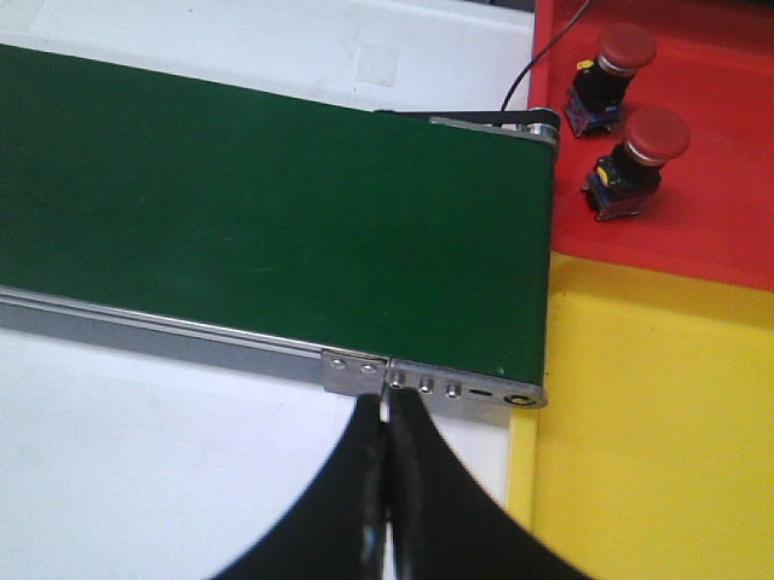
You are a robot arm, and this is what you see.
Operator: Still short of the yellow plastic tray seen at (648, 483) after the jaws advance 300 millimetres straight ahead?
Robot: nope
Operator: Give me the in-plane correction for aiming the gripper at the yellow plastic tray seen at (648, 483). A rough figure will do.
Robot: Move 145 millimetres to the right and 158 millimetres down.
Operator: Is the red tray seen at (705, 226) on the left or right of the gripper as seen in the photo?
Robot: Right, I think.
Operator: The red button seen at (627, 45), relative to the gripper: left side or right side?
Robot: Easy: right.
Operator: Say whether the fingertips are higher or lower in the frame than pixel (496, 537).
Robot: In the frame, the fingertips appear higher than pixel (496, 537).
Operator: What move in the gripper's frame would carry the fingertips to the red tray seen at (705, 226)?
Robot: The fingertips will meet the red tray seen at (705, 226) after a gripper-frame move of 219 millimetres to the right, 43 millimetres down and 307 millimetres forward.
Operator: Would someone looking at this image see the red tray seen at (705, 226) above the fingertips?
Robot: Yep.
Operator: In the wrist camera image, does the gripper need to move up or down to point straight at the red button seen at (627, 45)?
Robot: The answer is up.
